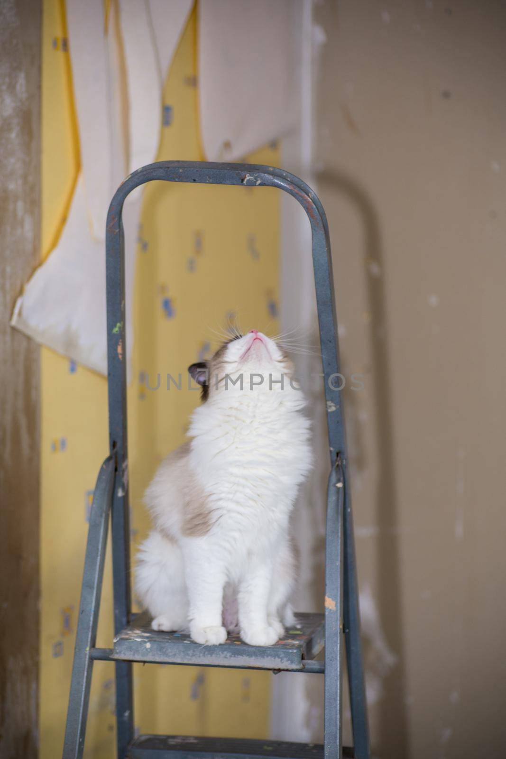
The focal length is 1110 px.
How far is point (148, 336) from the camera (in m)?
2.385
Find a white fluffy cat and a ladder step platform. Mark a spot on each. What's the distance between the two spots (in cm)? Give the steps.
White fluffy cat: pixel (229, 503), depth ~ 183.0 cm
Ladder step platform: pixel (225, 652), depth ~ 176.8 cm
Gap across the image ~ 23.2 cm
Depth gap = 183.0 - 176.8 = 6.2 cm
Distance = sqrt(gap across the image**2 + depth gap**2) = sqrt(23.2**2 + 6.2**2) = 24.0 cm
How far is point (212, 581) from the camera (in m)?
1.825
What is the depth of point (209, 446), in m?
1.865
